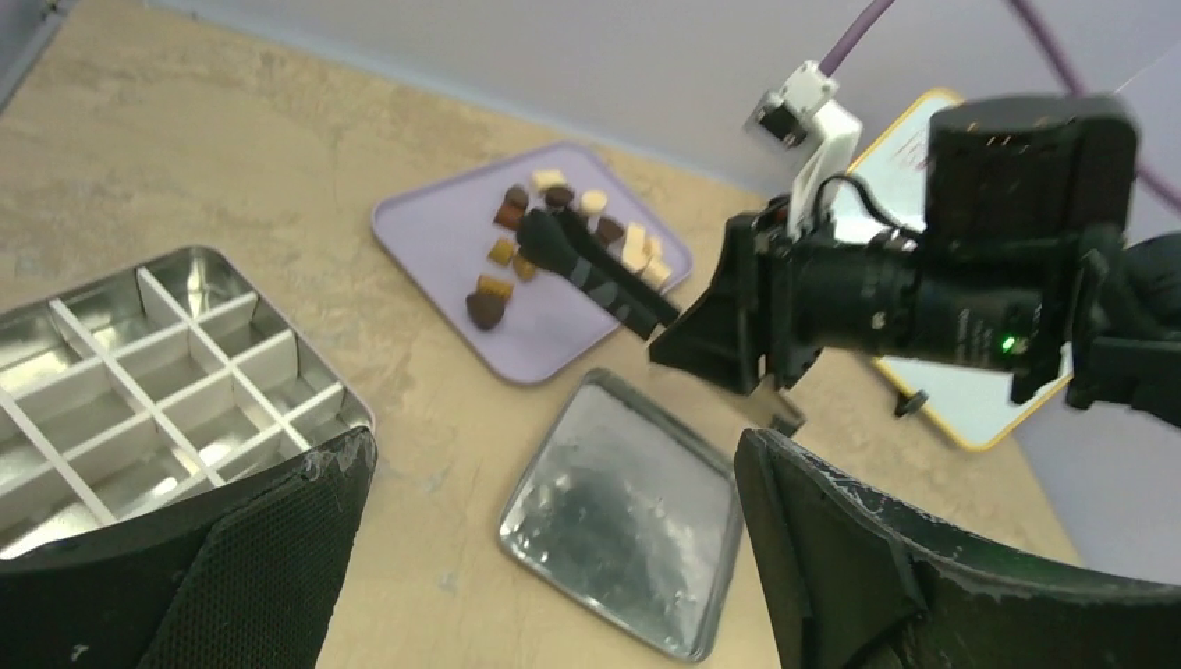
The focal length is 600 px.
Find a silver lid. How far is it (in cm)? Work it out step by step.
Position in the image: (627, 516)
Opposite edges: (538, 452), (732, 574)
Size in the image = sqrt((732 - 538)**2 + (574 - 452)**2) = 229 px
Actual size ~ 19.1 cm
Distance = focal length * actual size / size in the image = 600 * 19.1 / 229 = 50.0 cm
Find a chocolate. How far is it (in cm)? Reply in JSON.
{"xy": [485, 310], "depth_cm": 50.9}
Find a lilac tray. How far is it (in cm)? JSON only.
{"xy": [432, 244], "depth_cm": 54.6}
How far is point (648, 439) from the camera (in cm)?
53.0
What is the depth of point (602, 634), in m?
0.424
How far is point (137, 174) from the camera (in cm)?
45.8
